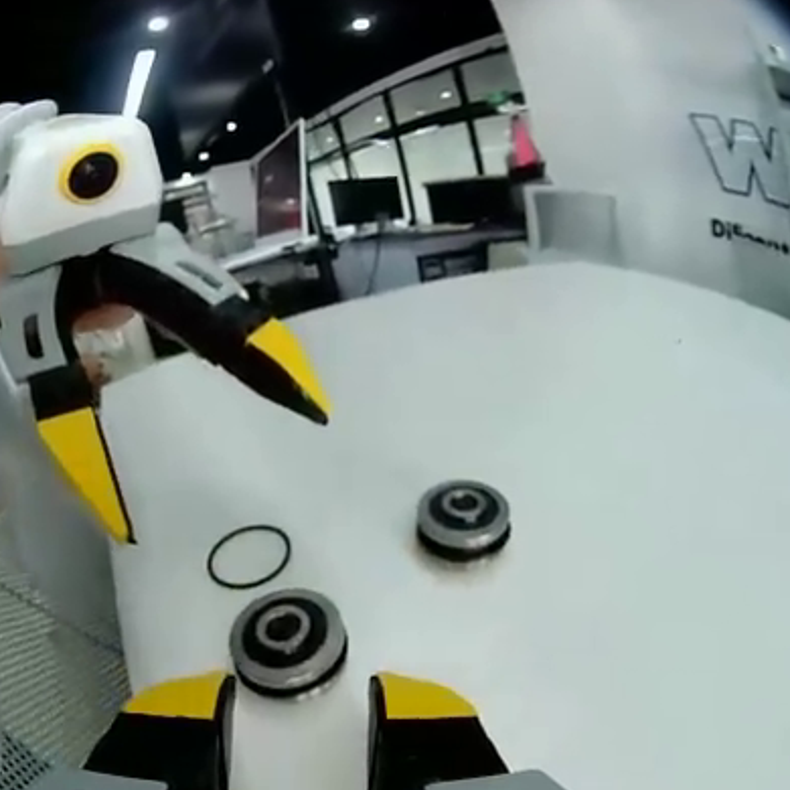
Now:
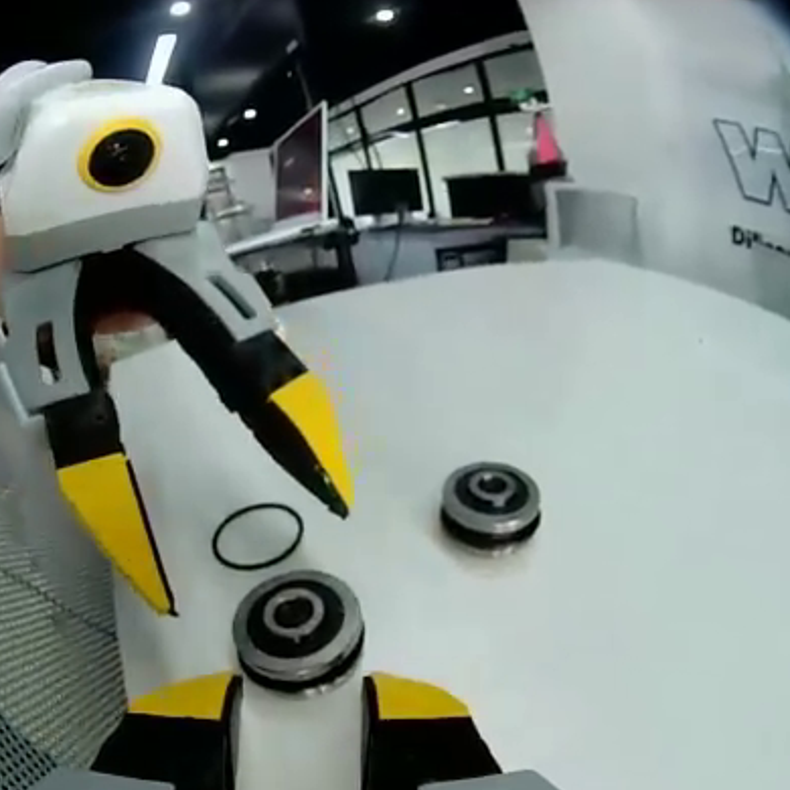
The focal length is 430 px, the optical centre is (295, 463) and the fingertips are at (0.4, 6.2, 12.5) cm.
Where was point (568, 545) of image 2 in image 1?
[545, 552]
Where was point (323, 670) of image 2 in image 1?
[311, 678]
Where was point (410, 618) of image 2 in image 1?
[390, 627]
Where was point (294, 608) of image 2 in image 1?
[284, 623]
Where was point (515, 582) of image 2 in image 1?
[491, 591]
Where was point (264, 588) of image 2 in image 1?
[256, 605]
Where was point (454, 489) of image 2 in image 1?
[428, 508]
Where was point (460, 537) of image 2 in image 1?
[435, 552]
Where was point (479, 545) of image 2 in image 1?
[453, 559]
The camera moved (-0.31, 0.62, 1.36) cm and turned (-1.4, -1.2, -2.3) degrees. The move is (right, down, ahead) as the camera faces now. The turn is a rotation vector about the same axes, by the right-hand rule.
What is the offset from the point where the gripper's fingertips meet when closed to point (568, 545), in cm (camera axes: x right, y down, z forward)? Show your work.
Match in image 1: (545, 552)
Lens distortion: too large to triangulate
Depth: about 14.9 cm
Right of the camera: about 11.2 cm
Down from the camera: about 3.4 cm
Offset = (right, down, depth) - fingertips = (11.2, 3.4, 14.9) - (0.4, 6.2, 12.5) = (10.8, -2.8, 2.4) cm
Would closing now pinch that exact spot? no
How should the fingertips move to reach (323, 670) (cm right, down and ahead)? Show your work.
Match in image 1: (311, 678)
Lens distortion: too large to triangulate
Depth: about 11.6 cm
Right of the camera: about 0.8 cm
Down from the camera: about 6.1 cm
Offset = (right, down, depth) - fingertips = (0.8, 6.1, 11.6) - (0.4, 6.2, 12.5) = (0.4, -0.1, -0.9) cm
Would closing now pinch that exact spot? yes
